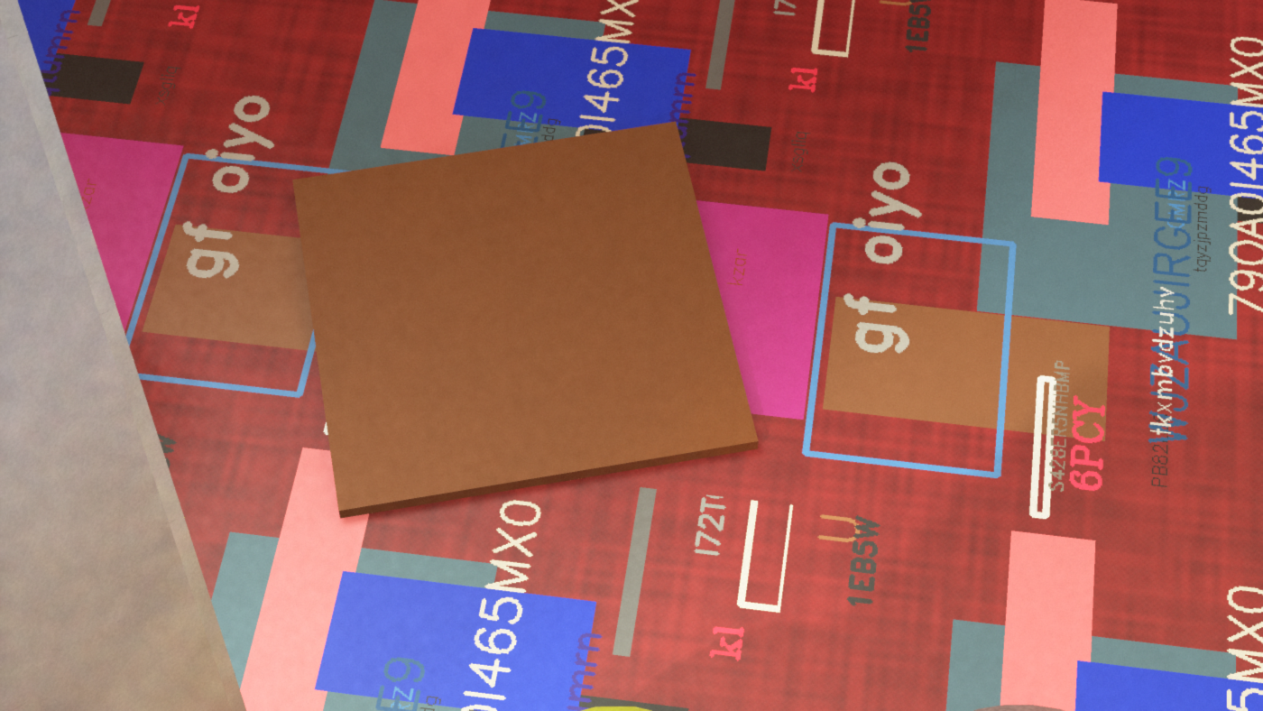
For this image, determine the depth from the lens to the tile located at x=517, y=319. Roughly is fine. about 609 millimetres
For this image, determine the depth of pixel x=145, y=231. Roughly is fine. about 631 millimetres
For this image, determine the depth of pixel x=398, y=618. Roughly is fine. about 566 millimetres
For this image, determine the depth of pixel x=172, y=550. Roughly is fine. about 465 millimetres
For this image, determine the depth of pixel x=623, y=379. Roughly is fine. about 598 millimetres
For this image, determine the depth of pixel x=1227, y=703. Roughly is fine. about 551 millimetres
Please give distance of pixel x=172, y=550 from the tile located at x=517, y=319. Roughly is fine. about 162 millimetres
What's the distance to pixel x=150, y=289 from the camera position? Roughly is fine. about 620 millimetres
